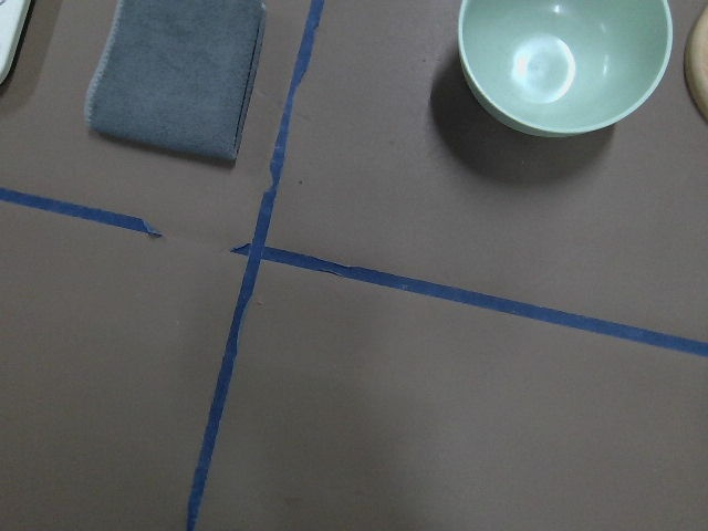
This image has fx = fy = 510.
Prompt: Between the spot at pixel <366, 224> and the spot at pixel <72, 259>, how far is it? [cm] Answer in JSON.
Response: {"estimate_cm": 22.4}

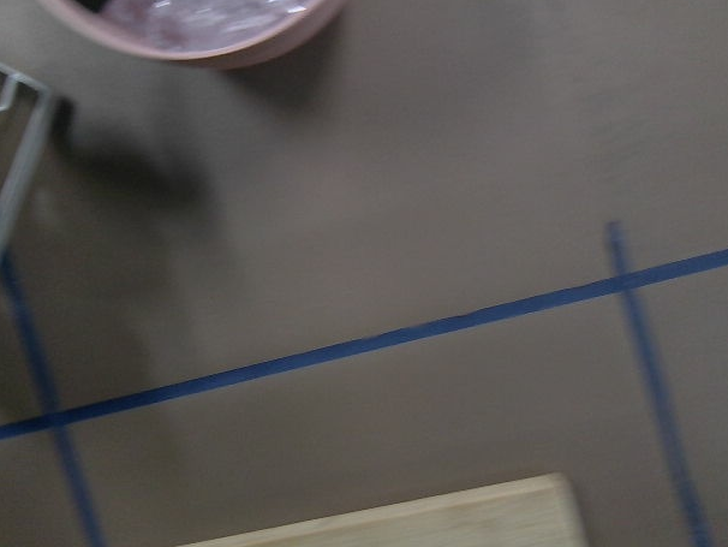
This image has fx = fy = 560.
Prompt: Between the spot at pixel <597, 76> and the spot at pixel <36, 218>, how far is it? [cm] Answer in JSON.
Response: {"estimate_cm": 38.5}

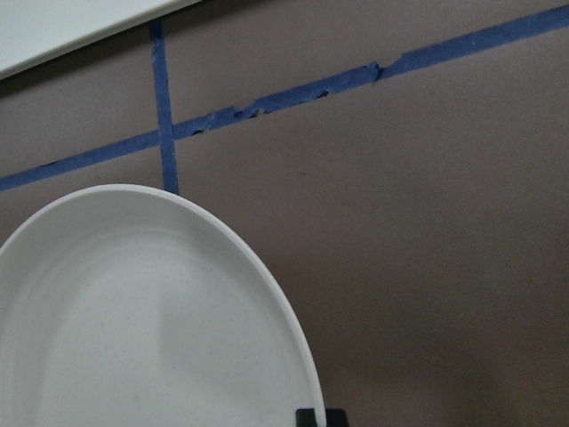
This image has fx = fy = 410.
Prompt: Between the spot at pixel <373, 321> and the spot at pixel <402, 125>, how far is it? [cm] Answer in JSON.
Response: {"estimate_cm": 9.3}

